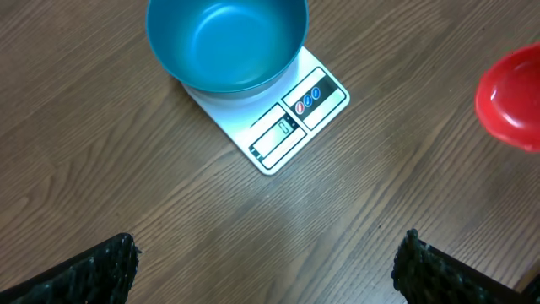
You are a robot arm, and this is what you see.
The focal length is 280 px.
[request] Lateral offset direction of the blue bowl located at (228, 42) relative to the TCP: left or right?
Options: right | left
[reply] left
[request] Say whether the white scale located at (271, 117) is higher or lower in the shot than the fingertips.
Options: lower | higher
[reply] higher
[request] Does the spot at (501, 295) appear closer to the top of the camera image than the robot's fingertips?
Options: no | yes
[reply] no
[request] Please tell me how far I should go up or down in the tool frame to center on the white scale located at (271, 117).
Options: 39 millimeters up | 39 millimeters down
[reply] 39 millimeters down
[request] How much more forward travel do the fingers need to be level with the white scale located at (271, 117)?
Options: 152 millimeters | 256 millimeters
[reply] 256 millimeters
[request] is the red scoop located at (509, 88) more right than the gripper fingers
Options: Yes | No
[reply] Yes
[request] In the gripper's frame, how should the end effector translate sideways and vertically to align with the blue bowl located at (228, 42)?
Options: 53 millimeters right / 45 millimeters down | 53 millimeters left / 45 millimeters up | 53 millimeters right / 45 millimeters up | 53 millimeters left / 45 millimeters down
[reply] 53 millimeters left / 45 millimeters up
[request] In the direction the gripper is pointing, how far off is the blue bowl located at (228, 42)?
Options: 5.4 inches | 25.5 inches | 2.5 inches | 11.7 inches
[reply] 11.7 inches
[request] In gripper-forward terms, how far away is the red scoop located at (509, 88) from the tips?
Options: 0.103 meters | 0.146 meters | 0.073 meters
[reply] 0.103 meters
